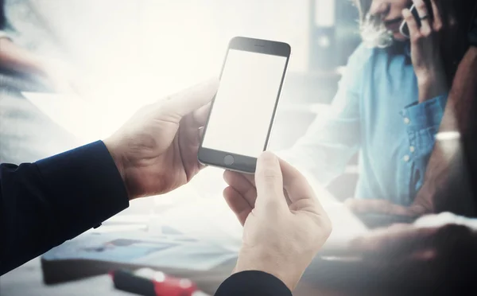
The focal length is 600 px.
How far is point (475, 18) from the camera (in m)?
1.597
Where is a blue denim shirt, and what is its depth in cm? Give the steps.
Location: (374, 129)
Endpoints: (355, 196), (408, 46)
Apparent span = sqrt((408 - 355)**2 + (196 - 46)**2) = 159 px
Actual span ~ 42.0 cm
Distance = focal length * actual span / apparent span = 600 * 42.0 / 159 = 158.5 cm
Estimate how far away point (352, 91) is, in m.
1.599
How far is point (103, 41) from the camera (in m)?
1.594
